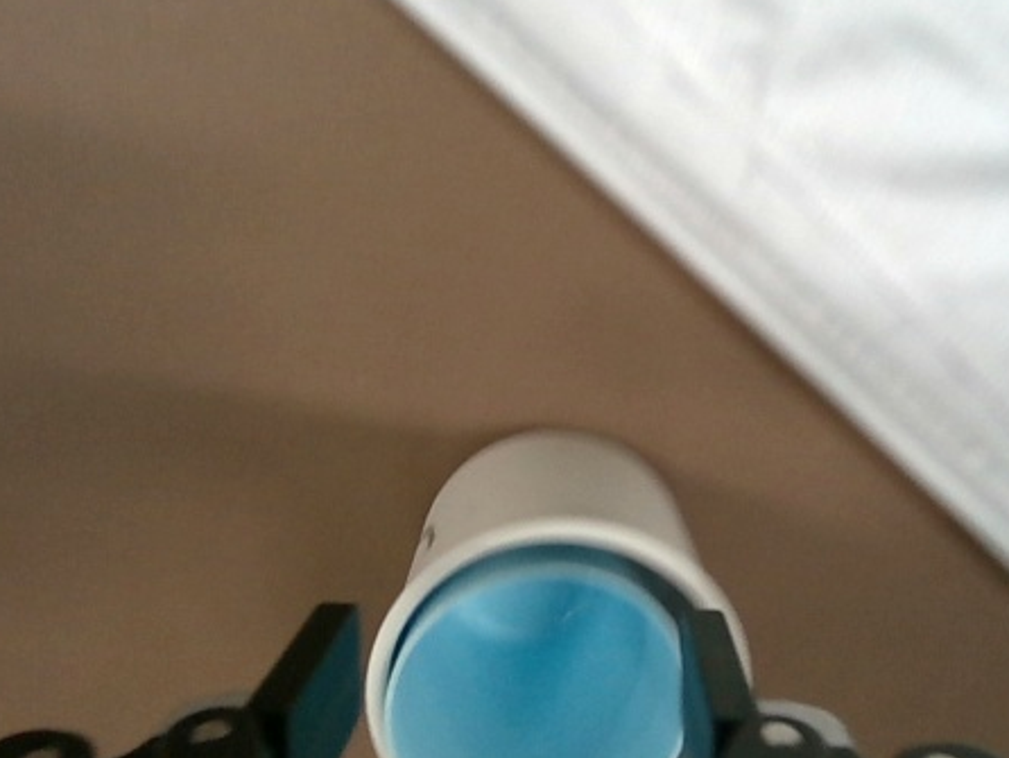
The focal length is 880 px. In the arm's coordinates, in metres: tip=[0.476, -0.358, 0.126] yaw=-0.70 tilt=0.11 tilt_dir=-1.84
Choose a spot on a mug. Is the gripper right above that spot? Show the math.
Mug: at (548, 485)
Where the gripper would land: (523, 559)
Offset right in the image ≈ 0.006 m
Offset up in the image ≈ 0.008 m
Image right, in the arm's axes = (cos(yaw), sin(yaw)) = (cos(-0.70), sin(-0.70)) = (0.765, -0.644)
Image up, in the arm's axes = (-sin(yaw), cos(yaw)) = (0.644, 0.765)
Move = offset right * image right + offset up * image up = 0.006 * (0.765, -0.644) + 0.008 * (0.644, 0.765) = (0.010, 0.002) m
Goal = tip + move = (0.476, -0.358) + (0.010, 0.002) = (0.486, -0.356) m
Distance to move = sqrt(0.010^2 + 0.002^2) = 0.010 m
Lined up (within 0.02 m)? 0.010 < 0.02, so yes
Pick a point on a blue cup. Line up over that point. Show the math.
Blue cup: at (523, 709)
Where the gripper would land: (523, 559)
Offset right in the image ≈ -0.003 m
Offset up in the image ≈ -0.064 m
Image right, in the arm's axes = (cos(yaw), sin(yaw)) = (cos(-0.70), sin(-0.70)) = (0.765, -0.644)
Image up, in the arm's axes = (-sin(yaw), cos(yaw)) = (0.644, 0.765)
Move = offset right * image right + offset up * image up = -0.003 * (0.765, -0.644) + (-0.064) * (0.644, 0.765) = (-0.044, -0.047) m
Goal = tip + move = (0.476, -0.358) + (-0.044, -0.047) = (0.432, -0.405) m
Distance to move = sqrt((-0.044)^2 + (-0.047)^2) = 0.064 m
Lined up before the move (within 0.02 m)? 0.064 >= 0.02, so no
